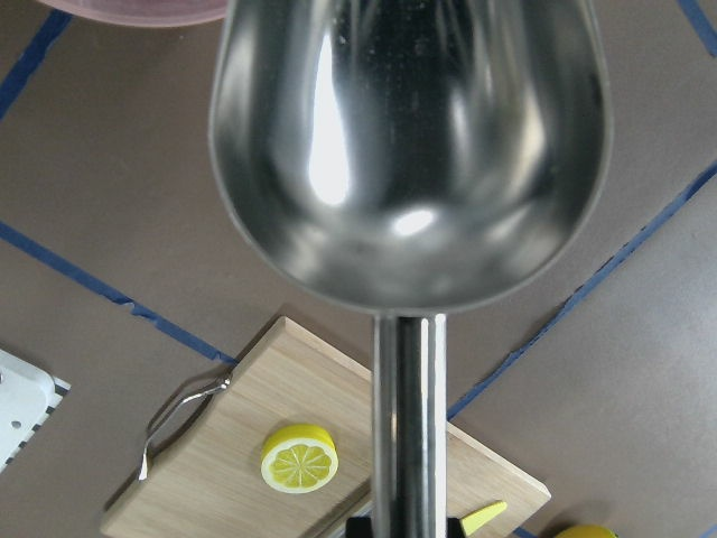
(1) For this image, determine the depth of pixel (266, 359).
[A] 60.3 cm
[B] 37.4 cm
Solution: B
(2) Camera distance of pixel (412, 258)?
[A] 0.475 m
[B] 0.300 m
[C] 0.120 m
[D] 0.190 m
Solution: C
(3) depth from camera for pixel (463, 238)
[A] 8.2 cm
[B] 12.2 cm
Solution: B
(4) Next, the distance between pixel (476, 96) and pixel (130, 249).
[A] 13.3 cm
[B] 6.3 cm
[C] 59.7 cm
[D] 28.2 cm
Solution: D
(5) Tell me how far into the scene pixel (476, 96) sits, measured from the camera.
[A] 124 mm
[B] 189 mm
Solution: A
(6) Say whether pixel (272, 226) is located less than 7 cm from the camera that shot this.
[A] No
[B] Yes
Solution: A
